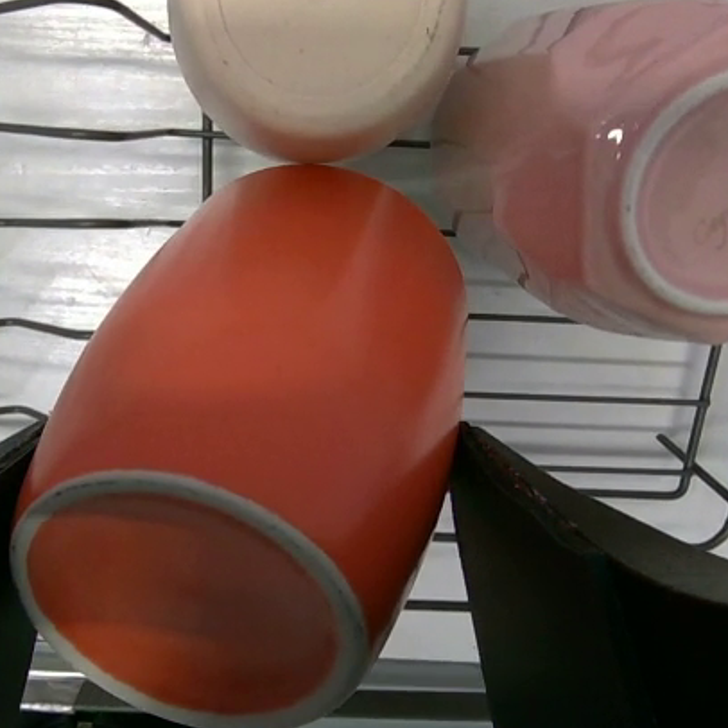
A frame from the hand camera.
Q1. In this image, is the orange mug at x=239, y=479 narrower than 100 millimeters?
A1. yes

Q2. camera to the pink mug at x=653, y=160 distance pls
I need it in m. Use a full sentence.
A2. In this image, the depth of the pink mug at x=653, y=160 is roughly 0.130 meters.

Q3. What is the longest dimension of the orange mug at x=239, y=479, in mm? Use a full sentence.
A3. At its longest, the orange mug at x=239, y=479 measures roughly 115 millimeters.

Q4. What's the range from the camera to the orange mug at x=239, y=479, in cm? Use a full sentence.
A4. Seen from the camera, the orange mug at x=239, y=479 lies at a depth of 9.4 centimeters.

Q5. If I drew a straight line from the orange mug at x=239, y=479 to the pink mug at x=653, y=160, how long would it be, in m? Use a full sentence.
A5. distance from the orange mug at x=239, y=479 to the pink mug at x=653, y=160 is roughly 0.098 meters

